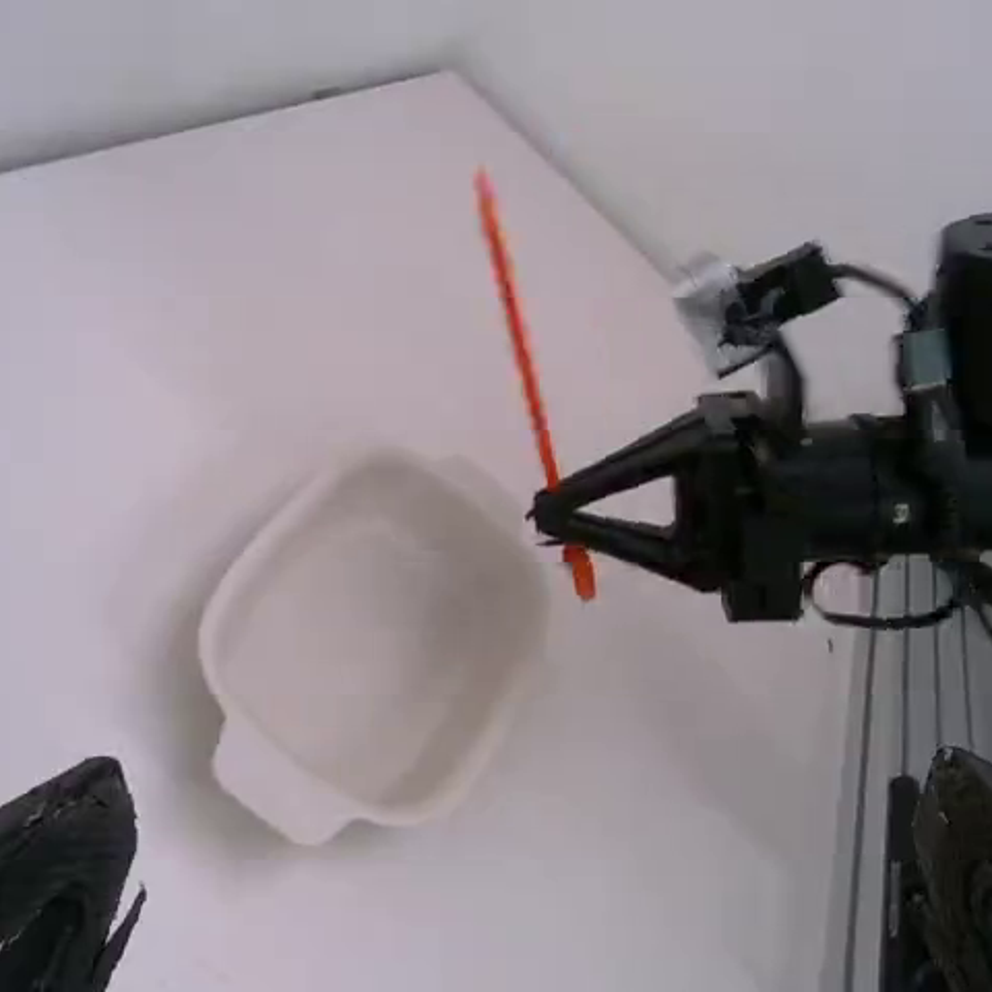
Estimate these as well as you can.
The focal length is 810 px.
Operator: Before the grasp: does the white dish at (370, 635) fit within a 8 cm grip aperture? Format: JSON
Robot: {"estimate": false}
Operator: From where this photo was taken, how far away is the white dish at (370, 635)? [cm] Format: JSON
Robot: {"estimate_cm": 42.2}
